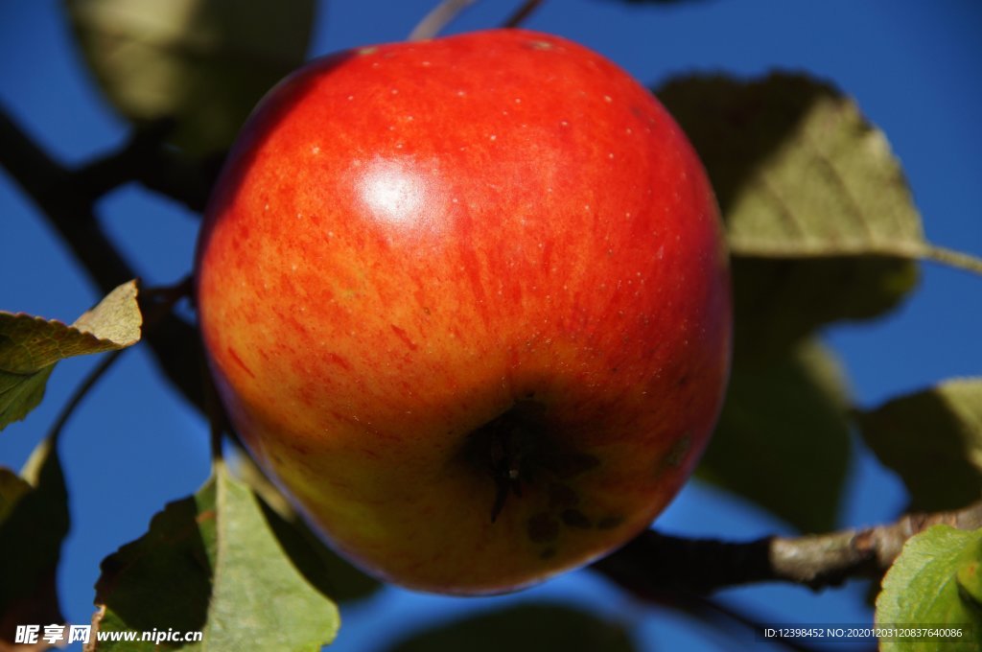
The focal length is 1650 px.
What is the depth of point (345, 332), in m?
0.204
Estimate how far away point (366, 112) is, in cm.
21.3
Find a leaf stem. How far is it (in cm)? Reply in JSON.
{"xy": [81, 394], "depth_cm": 25.0}
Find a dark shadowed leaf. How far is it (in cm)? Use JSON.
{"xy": [801, 203], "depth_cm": 29.1}
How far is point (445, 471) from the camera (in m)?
0.221
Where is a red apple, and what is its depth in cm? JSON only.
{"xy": [467, 304], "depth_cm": 20.3}
